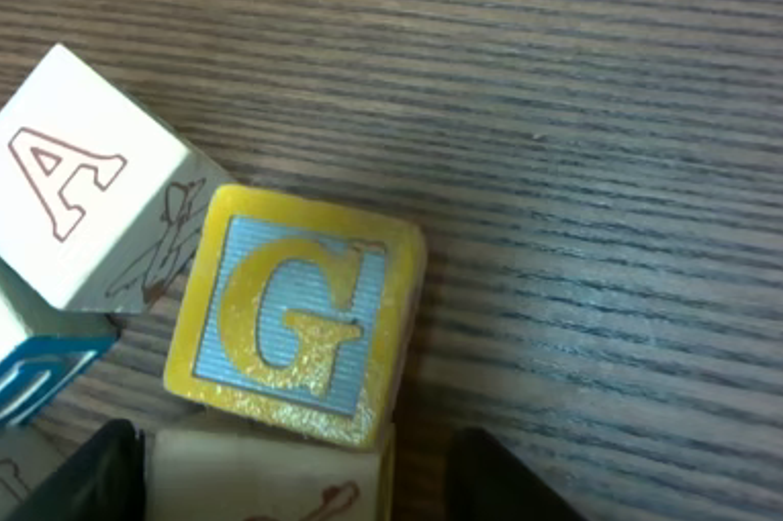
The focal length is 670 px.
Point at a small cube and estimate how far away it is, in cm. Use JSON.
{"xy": [80, 186], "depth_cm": 9.8}
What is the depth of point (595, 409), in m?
0.107
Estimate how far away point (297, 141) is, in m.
0.125
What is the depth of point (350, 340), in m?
0.086
